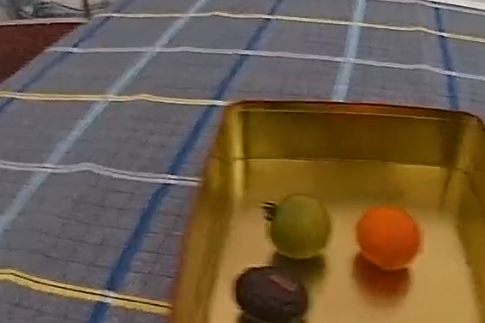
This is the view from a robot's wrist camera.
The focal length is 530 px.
If a sheet were pulled sideways across the picture so it covered the dark fruit at (271,294) before the orange fruit at (386,236), which side would it come from, right or left?
Answer:
Left
Going to the green fruit at (301,225) after the orange fruit at (386,236), would the gripper head left or right?
Answer:
Left
If the image were mistakenly rotated a full 360 degrees, which side of centre would the plaid cloth at (59,201) land on, right or left?
Answer:
Left
Suppose the gripper picks items starting from the bottom of the frame and working up. Which of the green fruit at (301,225) or the dark fruit at (271,294) does it pick second?
Answer:
The green fruit
